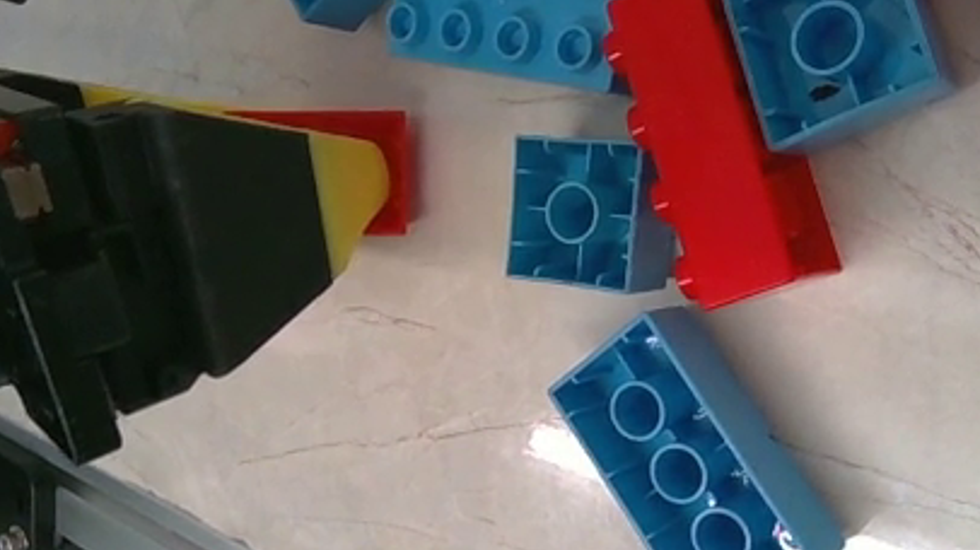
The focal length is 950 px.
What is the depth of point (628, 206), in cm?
20.5
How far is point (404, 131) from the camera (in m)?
0.25
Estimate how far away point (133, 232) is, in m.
0.20
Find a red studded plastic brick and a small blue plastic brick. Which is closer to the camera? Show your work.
Red studded plastic brick: pixel (739, 203), depth ≈ 17.5 cm
Small blue plastic brick: pixel (718, 500), depth ≈ 20.1 cm
Compare the depths: 17.5 < 20.1
Answer: red studded plastic brick
